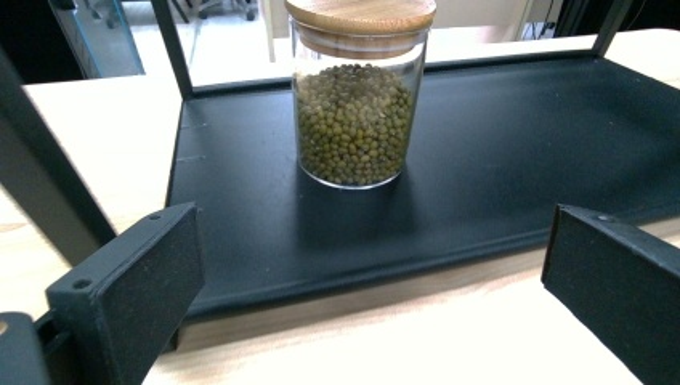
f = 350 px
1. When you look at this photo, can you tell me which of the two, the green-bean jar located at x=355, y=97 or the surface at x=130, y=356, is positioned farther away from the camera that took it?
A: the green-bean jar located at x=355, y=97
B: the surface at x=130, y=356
A
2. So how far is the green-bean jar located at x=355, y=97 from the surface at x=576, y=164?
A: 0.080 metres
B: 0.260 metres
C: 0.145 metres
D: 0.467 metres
C
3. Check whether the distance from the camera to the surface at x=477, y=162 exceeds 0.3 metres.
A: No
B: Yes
A
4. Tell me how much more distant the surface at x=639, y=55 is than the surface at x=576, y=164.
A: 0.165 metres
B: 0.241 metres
A
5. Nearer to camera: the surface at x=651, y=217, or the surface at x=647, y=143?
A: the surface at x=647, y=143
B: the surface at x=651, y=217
B
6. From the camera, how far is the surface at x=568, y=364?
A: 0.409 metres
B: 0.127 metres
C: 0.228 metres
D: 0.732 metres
B
